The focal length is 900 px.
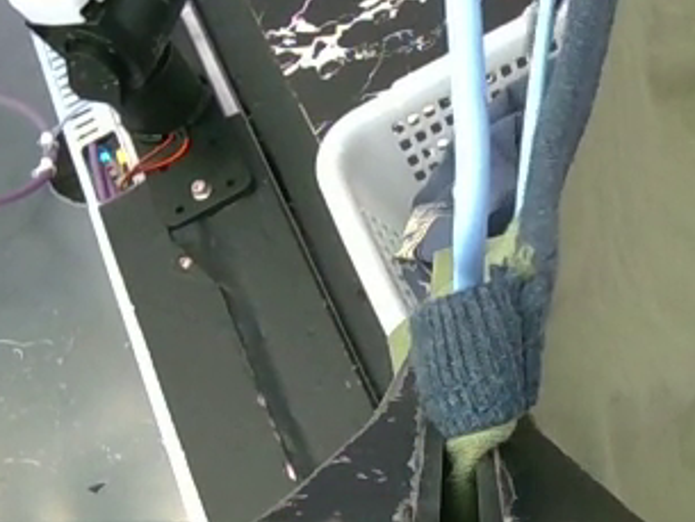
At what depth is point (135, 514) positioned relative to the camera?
566 millimetres

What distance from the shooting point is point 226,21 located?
72.7cm

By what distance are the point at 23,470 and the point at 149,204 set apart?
196 millimetres

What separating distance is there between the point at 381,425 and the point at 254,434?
46.7 cm

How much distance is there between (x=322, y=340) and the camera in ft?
1.896

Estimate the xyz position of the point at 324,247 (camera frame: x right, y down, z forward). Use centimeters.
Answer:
(-1.4, -0.9, 61.1)

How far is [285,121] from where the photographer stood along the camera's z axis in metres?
0.666

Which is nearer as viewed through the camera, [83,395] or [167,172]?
[83,395]

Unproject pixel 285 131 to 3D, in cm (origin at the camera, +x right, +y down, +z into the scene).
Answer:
(-4.3, -9.5, 66.2)

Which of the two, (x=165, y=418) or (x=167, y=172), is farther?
(x=167, y=172)

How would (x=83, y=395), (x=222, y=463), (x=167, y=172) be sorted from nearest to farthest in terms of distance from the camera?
(x=222, y=463) < (x=83, y=395) < (x=167, y=172)

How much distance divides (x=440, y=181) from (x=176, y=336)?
8.28 inches

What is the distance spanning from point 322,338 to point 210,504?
120 mm

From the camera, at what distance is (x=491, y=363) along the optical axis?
10.4 cm

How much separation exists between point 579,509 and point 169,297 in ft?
1.837

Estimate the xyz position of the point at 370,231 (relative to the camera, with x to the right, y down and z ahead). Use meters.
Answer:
(0.014, -0.016, 0.494)

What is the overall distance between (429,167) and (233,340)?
172 mm

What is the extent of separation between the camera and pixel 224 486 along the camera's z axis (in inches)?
21.82

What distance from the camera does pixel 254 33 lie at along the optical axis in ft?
2.337

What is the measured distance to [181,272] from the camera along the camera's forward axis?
62.9 cm

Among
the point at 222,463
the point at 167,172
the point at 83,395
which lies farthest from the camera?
the point at 167,172

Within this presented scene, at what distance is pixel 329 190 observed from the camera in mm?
501
